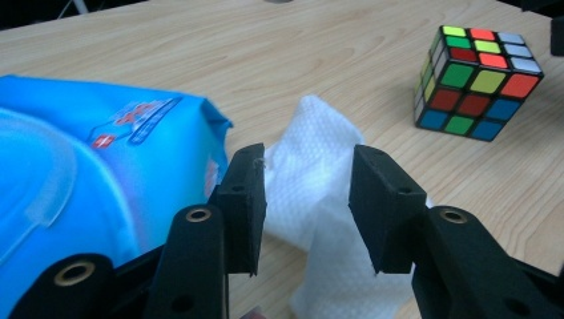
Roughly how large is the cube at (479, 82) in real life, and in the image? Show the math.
Actual span ≈ 7.6 cm
Edges: (468, 137), (490, 30)
Span in the image = √((490 - 468)² + (137 - 30)²) = 109 px
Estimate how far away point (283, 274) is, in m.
0.146
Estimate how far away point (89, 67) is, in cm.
27.3
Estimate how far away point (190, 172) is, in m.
0.120
